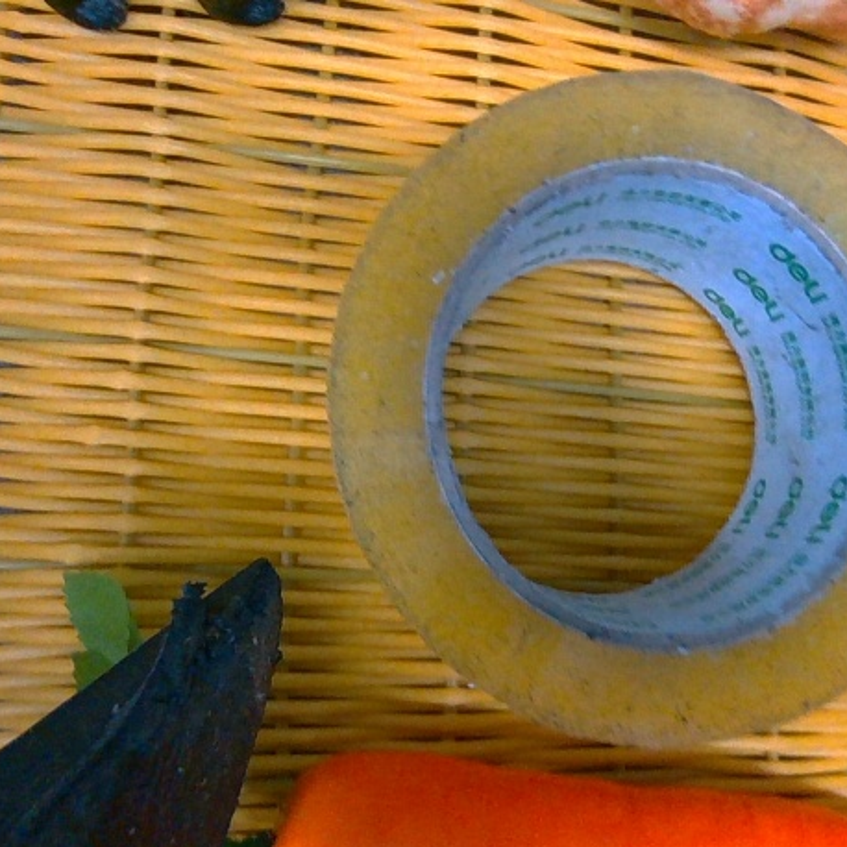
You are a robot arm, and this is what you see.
Question: Which side of the frame should the arm head for if it wants to avoid the tape: left or right?
Answer: left

Question: Is the yellow basket at (147, 239) farther from the right or left edge of the photo?
Answer: right

